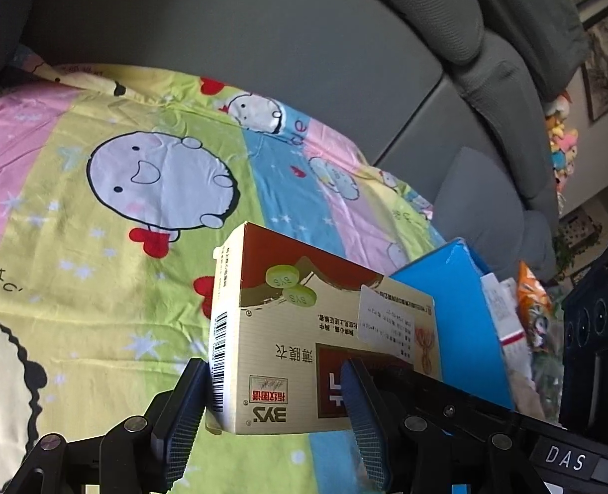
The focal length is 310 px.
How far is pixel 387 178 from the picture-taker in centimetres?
62.9

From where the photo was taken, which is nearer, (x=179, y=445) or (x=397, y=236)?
(x=179, y=445)

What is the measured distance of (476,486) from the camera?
53 mm

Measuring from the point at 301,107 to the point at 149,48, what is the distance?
28.7cm

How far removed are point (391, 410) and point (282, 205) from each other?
323 mm

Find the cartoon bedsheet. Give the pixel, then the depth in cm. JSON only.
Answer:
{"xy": [56, 245], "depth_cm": 18.1}

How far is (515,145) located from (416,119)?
1.258ft

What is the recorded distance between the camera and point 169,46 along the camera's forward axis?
0.368m

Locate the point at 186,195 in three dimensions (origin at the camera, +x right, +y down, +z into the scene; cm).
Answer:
(-11.8, -5.5, 29.6)

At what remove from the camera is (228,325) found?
4.20 inches

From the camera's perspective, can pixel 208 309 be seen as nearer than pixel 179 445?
No

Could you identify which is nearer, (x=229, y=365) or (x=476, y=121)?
(x=229, y=365)

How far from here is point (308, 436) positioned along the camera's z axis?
0.220 metres

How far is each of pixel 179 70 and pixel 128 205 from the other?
0.294 metres

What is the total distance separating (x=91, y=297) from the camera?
17.9 centimetres

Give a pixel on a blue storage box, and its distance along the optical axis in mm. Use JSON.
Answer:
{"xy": [454, 324], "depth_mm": 310}

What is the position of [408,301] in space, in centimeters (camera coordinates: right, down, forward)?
(6.4, 3.1, 17.7)

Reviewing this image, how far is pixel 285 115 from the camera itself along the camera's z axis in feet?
1.659

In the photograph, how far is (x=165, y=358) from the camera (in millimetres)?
191
